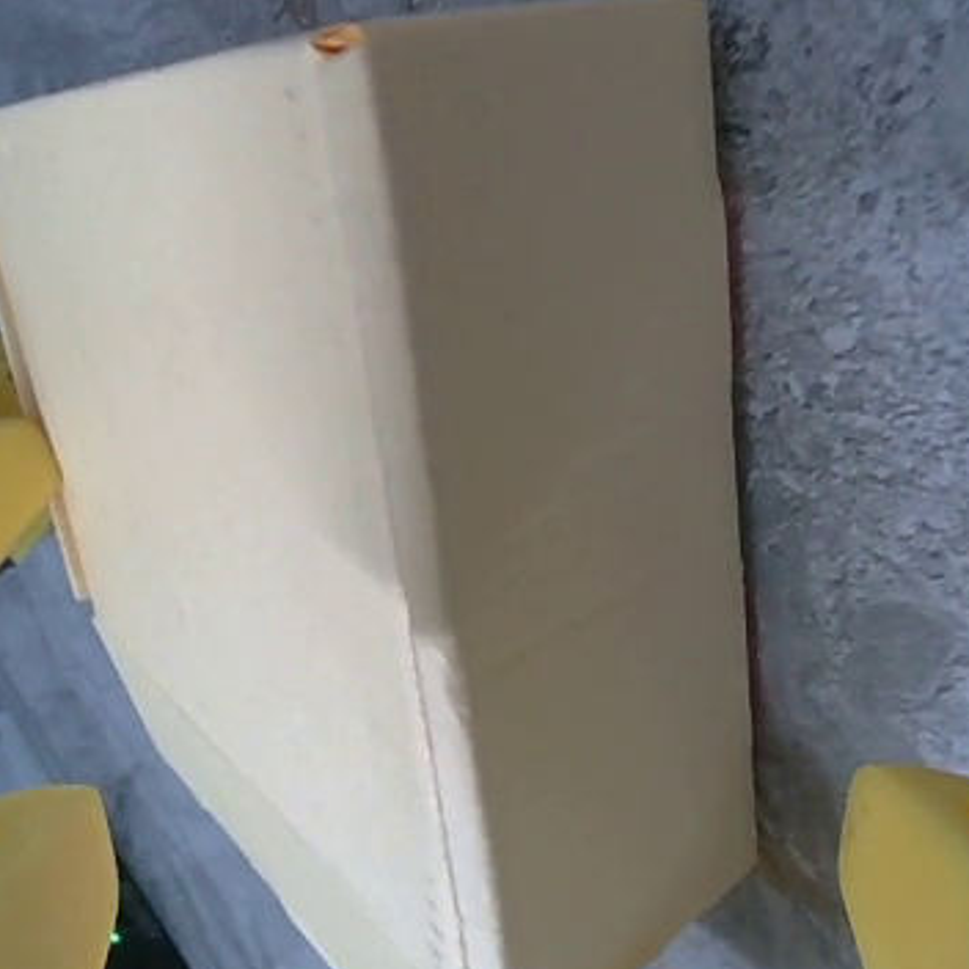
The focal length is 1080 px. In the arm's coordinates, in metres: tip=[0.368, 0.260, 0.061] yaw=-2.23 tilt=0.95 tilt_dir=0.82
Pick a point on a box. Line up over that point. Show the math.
Box: at (408, 444)
Going straight down, the gripper lands at: (810, 645)
Gap right in the picture ≈ -0.010 m
Gap up in the picture ≈ 0.033 m
Picture right, in the arm's axes = (cos(yaw), sin(yaw)) = (cos(-2.23), sin(-2.23)) = (-0.612, -0.790)
Picture up, in the arm's axes = (-sin(yaw), cos(yaw)) = (0.790, -0.612)
Move = gap right × picture right + gap up × picture up = -0.010 × (-0.612, -0.790) + 0.033 × (0.790, -0.612) = (0.032, -0.012) m
Target = tip + move = (0.368, 0.260) + (0.032, -0.012) = (0.400, 0.248) m
Length of the move = √(0.032² + (-0.012)²) = 0.034 m
Already lined up (within 0.02 m)? 0.034 ≥ 0.02, so no
